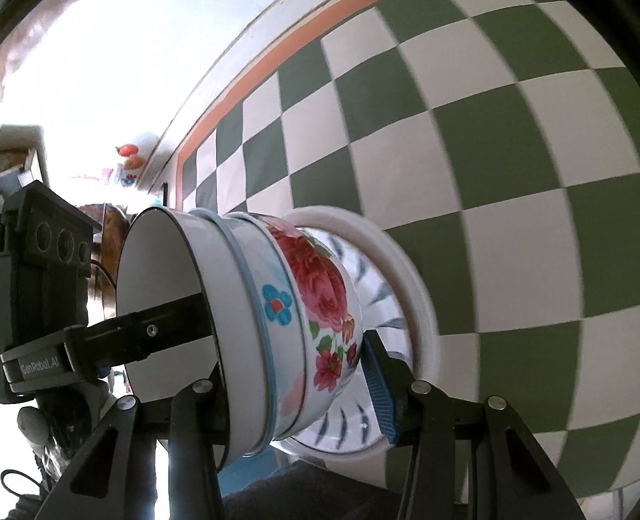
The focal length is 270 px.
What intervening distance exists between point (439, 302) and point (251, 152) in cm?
26.8

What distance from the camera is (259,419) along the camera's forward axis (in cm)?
7.1

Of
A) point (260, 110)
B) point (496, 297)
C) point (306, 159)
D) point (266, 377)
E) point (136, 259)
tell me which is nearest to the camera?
point (266, 377)

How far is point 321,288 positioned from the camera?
0.10 meters

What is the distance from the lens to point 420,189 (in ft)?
0.57

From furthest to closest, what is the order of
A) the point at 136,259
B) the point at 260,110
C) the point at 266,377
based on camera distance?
the point at 260,110 → the point at 136,259 → the point at 266,377

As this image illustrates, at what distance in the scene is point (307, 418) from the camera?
90mm

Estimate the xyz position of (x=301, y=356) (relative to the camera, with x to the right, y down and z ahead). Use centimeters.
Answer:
(-0.6, 3.1, 8.1)

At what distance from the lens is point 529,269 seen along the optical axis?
0.12 m

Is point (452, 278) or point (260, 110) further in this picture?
point (260, 110)

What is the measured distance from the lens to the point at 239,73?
0.33 m

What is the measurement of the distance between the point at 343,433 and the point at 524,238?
0.616ft

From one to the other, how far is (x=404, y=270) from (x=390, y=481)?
0.20m

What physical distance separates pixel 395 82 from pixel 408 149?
0.06 meters

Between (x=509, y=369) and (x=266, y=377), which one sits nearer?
(x=266, y=377)

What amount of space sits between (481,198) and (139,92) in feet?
1.69

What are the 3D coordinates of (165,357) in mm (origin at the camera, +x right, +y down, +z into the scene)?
(-87, 55, 126)

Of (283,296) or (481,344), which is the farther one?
(481,344)

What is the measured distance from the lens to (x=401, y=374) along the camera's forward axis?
8.4 centimetres

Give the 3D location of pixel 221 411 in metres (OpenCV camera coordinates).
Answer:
(-0.030, 0.047, 0.070)

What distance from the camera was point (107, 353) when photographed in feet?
0.28

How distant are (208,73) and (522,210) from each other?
17.88 inches

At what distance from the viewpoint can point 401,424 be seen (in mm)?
64
